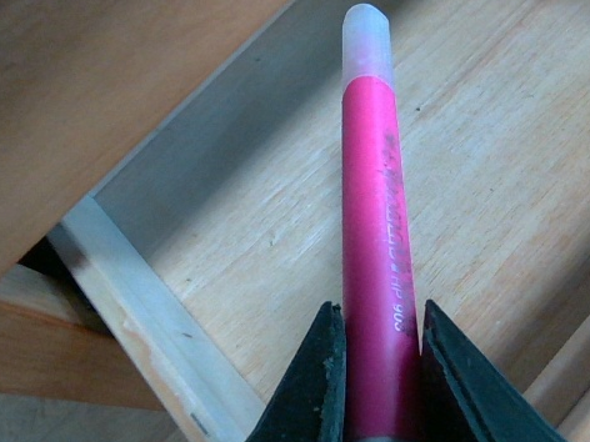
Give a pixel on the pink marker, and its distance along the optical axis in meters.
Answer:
(375,282), 0.102 meters

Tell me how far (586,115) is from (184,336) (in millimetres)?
224

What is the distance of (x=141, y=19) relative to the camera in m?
0.151

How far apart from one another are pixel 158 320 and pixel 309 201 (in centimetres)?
10.3

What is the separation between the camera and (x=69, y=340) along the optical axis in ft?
0.683

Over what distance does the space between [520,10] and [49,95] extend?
0.260 metres

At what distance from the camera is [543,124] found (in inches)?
9.81

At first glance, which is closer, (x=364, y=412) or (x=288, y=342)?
(x=364, y=412)

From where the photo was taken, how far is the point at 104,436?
2.007 feet

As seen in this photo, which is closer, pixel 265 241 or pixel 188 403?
pixel 188 403

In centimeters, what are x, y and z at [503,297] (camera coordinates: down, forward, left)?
(3.5, 22.0, -9.4)

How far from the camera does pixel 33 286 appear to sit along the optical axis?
0.205 meters

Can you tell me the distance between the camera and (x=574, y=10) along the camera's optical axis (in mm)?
272

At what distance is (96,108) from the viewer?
158 millimetres

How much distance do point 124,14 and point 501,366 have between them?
0.194 metres

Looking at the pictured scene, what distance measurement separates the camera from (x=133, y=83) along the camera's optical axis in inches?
6.37

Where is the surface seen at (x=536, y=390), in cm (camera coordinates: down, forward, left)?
(5.0, 14.1, -7.1)

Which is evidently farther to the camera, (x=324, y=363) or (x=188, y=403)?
(x=188, y=403)
